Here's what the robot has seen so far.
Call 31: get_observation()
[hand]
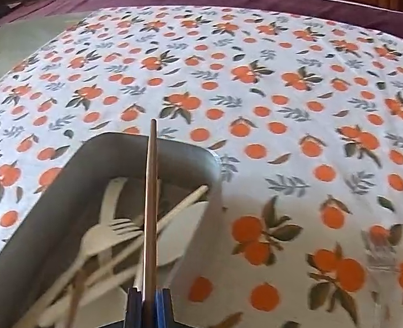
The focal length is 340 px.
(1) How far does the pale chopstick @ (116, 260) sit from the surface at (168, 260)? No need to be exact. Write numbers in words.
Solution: Four centimetres.
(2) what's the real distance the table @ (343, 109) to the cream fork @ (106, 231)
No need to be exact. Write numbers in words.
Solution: Thirty centimetres.
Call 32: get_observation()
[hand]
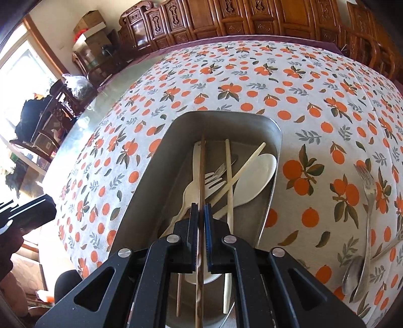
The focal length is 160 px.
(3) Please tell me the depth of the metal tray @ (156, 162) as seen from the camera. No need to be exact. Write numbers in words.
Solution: Sixteen centimetres.
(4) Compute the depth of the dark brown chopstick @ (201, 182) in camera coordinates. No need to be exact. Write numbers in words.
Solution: Fifteen centimetres.
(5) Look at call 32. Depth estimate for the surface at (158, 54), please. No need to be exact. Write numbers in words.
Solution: One hundred centimetres.
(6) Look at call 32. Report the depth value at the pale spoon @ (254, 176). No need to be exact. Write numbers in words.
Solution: Fifteen centimetres.
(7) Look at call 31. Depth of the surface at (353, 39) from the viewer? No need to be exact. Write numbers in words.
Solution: Fifty-three centimetres.
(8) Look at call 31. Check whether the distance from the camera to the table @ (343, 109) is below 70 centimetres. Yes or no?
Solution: Yes.
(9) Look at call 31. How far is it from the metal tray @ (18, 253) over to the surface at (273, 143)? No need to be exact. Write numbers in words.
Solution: Twenty-five centimetres.
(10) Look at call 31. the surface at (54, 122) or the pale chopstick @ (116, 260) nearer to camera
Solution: The pale chopstick @ (116, 260).
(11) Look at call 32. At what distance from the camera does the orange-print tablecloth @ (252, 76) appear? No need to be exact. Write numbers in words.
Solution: Twenty-seven centimetres.
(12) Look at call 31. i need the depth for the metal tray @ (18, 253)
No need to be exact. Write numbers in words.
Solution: Twenty-one centimetres.
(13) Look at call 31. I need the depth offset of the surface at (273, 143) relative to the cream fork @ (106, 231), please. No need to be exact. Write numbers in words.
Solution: Ten centimetres.
